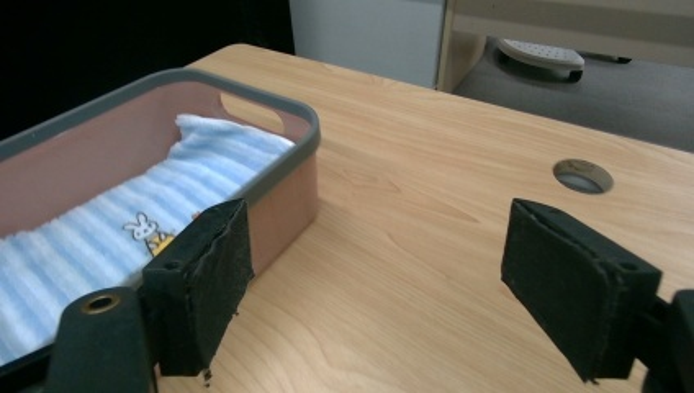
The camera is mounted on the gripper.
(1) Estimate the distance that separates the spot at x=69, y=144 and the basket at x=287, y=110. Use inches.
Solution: It's about 7.0 inches.
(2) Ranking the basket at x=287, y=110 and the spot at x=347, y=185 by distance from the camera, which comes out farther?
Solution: The spot at x=347, y=185 is further.
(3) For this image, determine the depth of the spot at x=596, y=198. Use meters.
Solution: I'd say 0.303 meters.
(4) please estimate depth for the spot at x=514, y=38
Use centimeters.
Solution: Depth: 122.0 centimeters.
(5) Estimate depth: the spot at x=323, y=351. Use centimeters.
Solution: 22.4 centimeters from the camera.
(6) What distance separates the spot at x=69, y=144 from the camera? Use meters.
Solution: About 0.284 meters.
